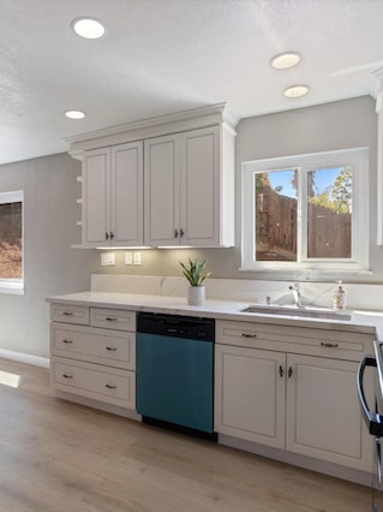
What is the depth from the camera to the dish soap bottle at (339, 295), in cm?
249.2
